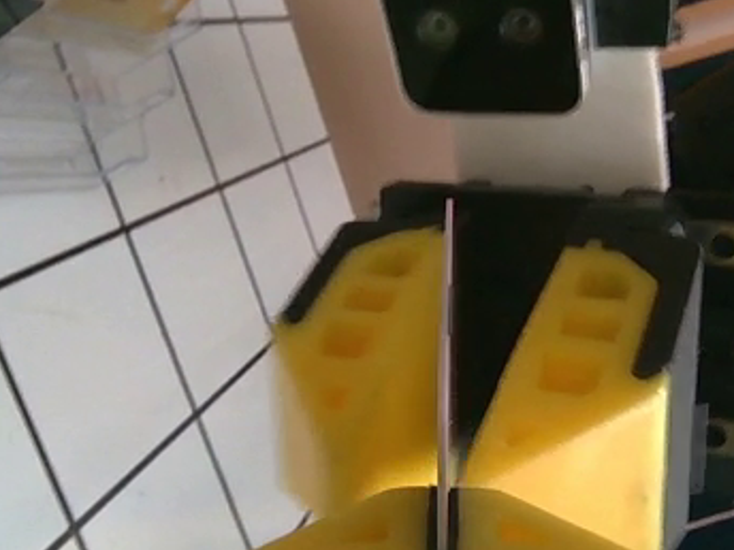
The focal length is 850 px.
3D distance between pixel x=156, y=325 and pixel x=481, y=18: 29.7 centimetres.
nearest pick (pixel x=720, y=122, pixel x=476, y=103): Pixel x=476, y=103.
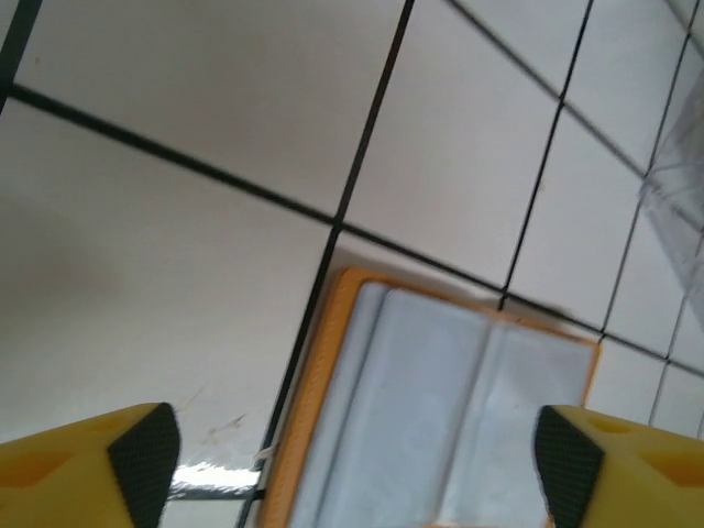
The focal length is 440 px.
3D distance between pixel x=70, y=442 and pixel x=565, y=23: 25.2 centimetres.
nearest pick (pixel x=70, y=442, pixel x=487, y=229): Pixel x=70, y=442.
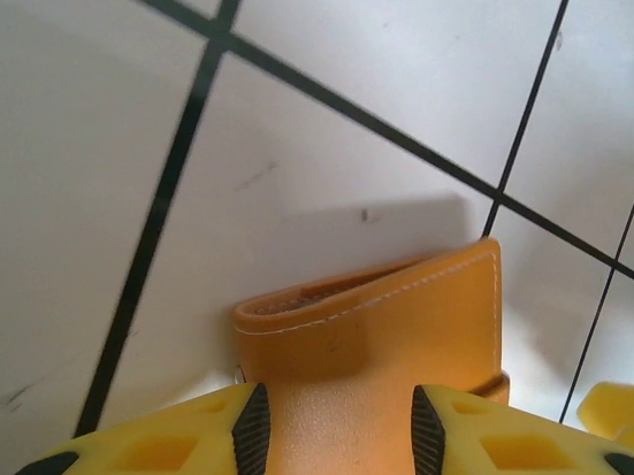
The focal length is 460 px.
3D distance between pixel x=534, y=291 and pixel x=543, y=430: 11.0 centimetres.
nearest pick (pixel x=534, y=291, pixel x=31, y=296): Pixel x=31, y=296.
